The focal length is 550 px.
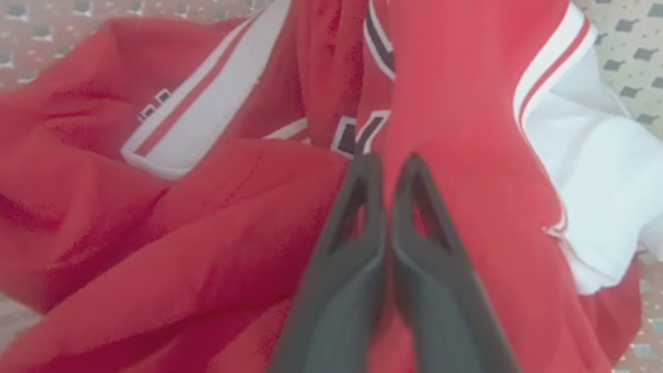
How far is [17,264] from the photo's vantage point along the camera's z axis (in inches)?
5.60

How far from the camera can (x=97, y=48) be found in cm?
16.6

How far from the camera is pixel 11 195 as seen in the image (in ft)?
0.49

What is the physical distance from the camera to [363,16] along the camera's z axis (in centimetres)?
13.4

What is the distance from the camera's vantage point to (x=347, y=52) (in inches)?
5.39

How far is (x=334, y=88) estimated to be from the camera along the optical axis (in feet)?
0.46

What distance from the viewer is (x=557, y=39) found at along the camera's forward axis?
0.14 m

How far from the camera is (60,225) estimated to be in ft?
0.48
